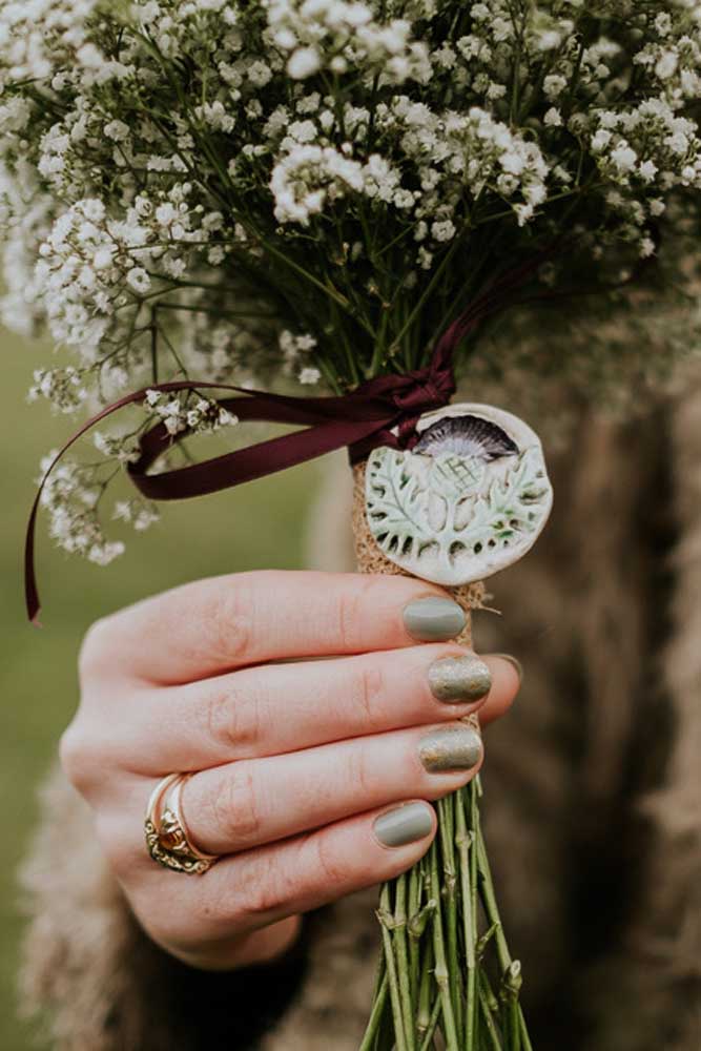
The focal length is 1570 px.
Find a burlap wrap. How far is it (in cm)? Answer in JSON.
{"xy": [385, 565], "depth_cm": 30.1}
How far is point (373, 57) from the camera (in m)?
0.248
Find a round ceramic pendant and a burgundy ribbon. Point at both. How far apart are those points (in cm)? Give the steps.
Round ceramic pendant: pixel (458, 494), depth ≈ 29.0 cm
Burgundy ribbon: pixel (314, 414), depth ≈ 29.7 cm
Gap in the image plane ≈ 3.1 cm
Depth gap = 29.7 - 29.0 = 0.7 cm
Distance = √(gap in the image plane² + depth gap²) = √(3.1² + 0.7²) = 3.2 cm
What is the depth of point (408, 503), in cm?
29.0
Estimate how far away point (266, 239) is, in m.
0.286
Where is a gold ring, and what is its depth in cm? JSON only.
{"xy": [172, 829], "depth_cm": 31.5}
